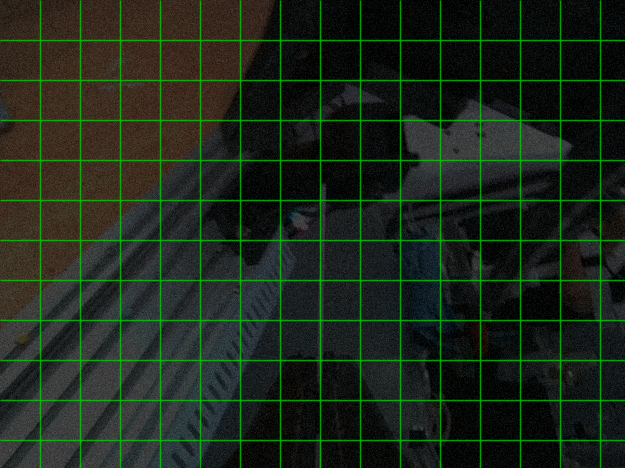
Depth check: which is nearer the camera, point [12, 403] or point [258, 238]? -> point [12, 403]
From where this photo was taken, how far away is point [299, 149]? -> about 46 centimetres
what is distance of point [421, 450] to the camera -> about 71 centimetres
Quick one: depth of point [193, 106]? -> about 42 centimetres
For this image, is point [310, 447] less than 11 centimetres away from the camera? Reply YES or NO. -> YES
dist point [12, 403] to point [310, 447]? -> about 24 centimetres
